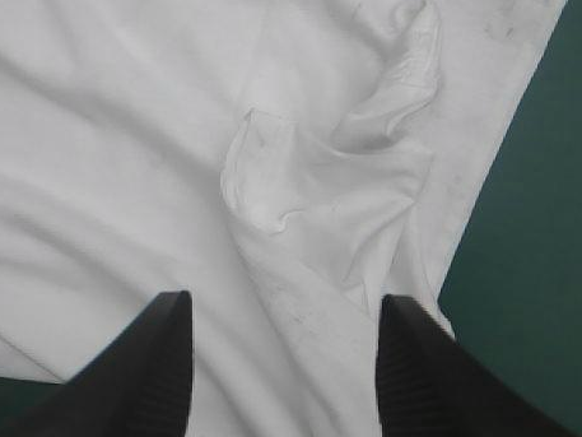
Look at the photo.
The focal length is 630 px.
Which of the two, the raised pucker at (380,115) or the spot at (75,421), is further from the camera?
The raised pucker at (380,115)
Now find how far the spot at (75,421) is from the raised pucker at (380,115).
8.8 in
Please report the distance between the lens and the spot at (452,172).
11.6 in
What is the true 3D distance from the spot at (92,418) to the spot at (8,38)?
12.1 in
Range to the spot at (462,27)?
11.6 in
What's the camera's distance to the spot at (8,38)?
13.0 in
